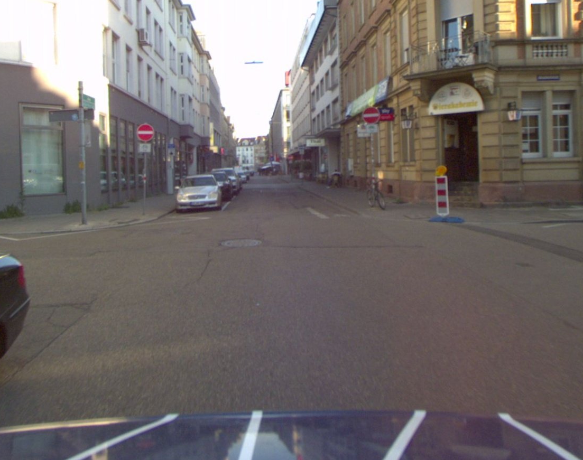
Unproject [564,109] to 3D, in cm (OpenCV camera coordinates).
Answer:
(883, -399, 1599)

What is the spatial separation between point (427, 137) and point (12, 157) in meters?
14.0

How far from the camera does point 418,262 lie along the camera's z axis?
8352 millimetres

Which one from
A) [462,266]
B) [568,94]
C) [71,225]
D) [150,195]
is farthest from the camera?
[150,195]

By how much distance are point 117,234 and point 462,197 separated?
442 inches

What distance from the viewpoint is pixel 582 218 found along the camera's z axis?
1404 centimetres

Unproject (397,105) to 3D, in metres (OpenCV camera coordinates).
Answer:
(4.24, -5.11, 19.52)

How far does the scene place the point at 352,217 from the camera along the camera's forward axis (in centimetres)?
1636

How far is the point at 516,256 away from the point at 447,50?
10598 mm

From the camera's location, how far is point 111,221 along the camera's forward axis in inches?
609

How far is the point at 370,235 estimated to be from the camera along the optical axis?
11.2m

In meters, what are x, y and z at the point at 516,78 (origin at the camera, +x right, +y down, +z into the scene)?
(7.00, -4.79, 15.16)

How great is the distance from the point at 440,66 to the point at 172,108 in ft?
68.6

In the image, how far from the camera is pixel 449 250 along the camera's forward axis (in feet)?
30.7

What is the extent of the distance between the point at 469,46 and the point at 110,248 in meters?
13.4

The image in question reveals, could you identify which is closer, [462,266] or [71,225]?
[462,266]

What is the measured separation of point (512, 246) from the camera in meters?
9.97

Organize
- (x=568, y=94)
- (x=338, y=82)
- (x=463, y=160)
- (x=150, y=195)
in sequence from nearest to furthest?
(x=568, y=94) < (x=463, y=160) < (x=150, y=195) < (x=338, y=82)

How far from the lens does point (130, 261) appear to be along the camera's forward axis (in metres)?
8.54

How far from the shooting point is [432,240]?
10.5m

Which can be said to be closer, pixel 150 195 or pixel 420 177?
pixel 420 177

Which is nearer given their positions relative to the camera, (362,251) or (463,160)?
(362,251)

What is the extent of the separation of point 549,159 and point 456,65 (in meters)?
4.21
